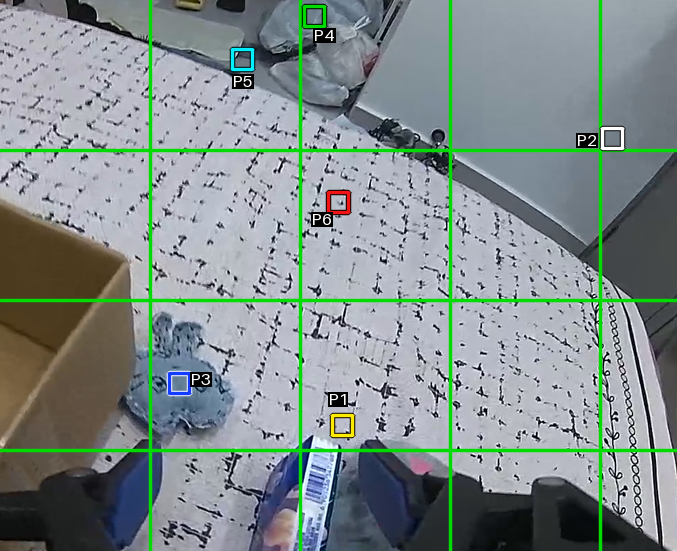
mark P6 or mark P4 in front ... mark P6
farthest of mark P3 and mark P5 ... mark P5
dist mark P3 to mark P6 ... 250 mm
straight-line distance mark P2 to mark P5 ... 1174 mm
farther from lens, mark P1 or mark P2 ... mark P2
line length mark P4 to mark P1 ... 1477 mm
